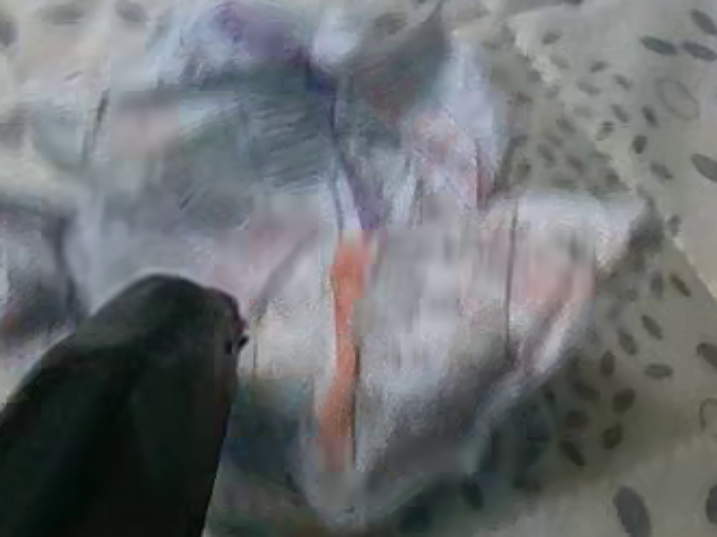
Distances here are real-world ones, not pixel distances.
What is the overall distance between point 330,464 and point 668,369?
0.060m

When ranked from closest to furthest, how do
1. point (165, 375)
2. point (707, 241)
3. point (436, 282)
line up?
point (165, 375)
point (436, 282)
point (707, 241)

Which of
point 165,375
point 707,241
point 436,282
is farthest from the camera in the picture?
point 707,241

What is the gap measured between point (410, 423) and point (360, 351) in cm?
1.1

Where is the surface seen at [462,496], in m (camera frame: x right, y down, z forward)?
(0.014, 0.031, 0.121)

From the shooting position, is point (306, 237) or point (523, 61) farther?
point (523, 61)

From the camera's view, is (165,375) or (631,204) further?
(631,204)

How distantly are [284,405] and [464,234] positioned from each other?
0.031 metres

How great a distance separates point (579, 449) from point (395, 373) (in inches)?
1.45

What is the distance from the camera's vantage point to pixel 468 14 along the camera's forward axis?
0.179 metres

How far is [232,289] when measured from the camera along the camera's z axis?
11.7 cm

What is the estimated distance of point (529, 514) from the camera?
0.397ft

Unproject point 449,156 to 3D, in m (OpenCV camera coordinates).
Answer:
(0.013, -0.015, 0.122)

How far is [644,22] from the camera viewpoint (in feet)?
0.603

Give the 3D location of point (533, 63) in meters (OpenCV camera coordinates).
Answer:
(0.035, -0.041, 0.173)

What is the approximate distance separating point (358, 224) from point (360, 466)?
1.23 inches

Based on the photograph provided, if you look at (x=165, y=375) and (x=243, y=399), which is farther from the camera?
(x=243, y=399)

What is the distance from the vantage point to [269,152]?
4.85 inches

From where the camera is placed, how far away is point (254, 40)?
0.419 ft

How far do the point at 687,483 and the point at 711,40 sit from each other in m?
0.103

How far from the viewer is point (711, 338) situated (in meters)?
0.140

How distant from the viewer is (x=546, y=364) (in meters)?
0.109

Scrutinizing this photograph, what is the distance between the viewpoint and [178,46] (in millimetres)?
127
